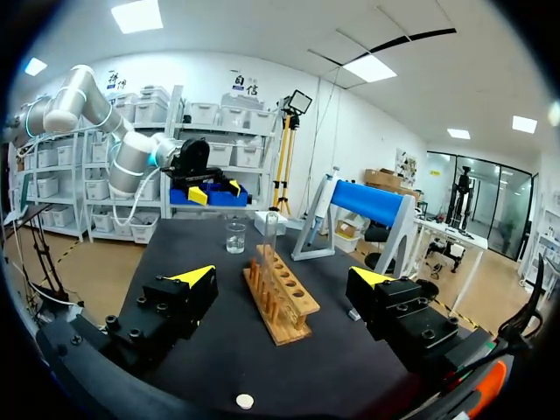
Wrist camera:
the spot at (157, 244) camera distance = 50 centimeters
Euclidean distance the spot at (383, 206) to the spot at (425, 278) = 227 centimeters
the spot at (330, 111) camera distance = 279 centimeters
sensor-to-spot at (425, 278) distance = 168 centimeters
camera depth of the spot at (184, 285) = 6 centimeters
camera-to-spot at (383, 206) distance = 35 centimeters
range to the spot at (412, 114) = 295 centimeters
